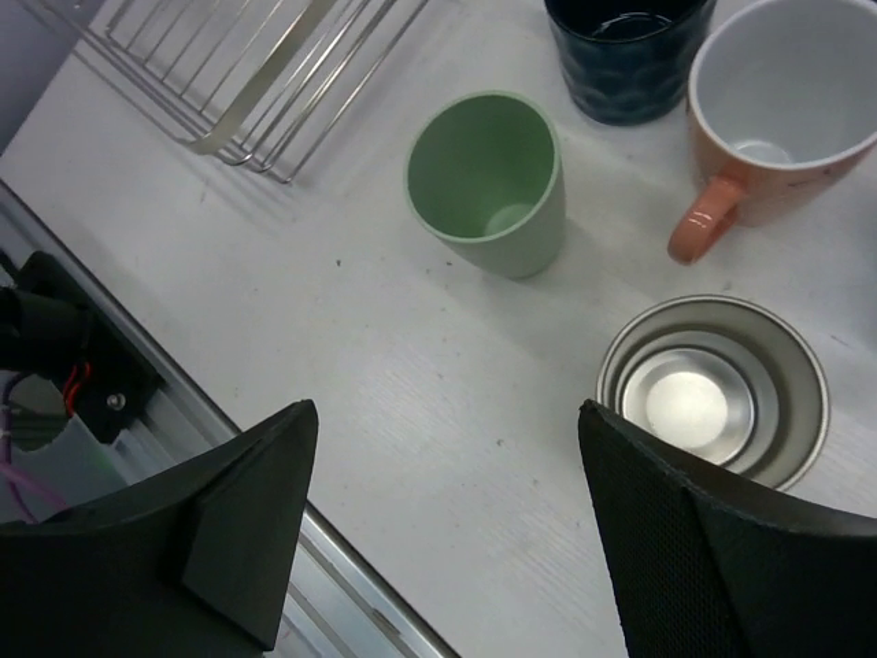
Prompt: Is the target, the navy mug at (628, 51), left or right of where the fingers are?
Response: Right, no doubt.

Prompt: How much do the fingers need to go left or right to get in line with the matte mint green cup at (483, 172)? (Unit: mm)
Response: Maybe 21 millimetres right.

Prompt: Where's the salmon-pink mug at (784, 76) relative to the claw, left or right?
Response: Right!

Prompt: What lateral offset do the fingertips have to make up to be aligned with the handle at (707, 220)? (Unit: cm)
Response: My estimate is 11.8 centimetres right.

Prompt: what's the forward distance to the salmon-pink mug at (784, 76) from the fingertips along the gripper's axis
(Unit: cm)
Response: It's 17.8 centimetres.

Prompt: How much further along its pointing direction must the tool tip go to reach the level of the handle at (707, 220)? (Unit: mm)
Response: Around 113 millimetres to go.

